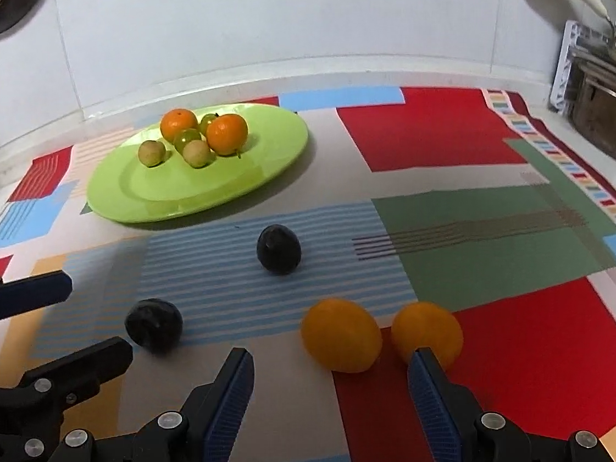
(1) If a robot misplaced the large orange at pixel <419, 325> onto the small dark fruit at pixel <278, 248>'s location, which direction in the image fixes it, right or left?
Solution: right
(2) If you stuck a marker halfway between the small dark fruit at pixel <278, 248> and the large orange at pixel <419, 325>, which side of the marker would the small dark fruit at pixel <278, 248> be on, left or right?
Solution: left
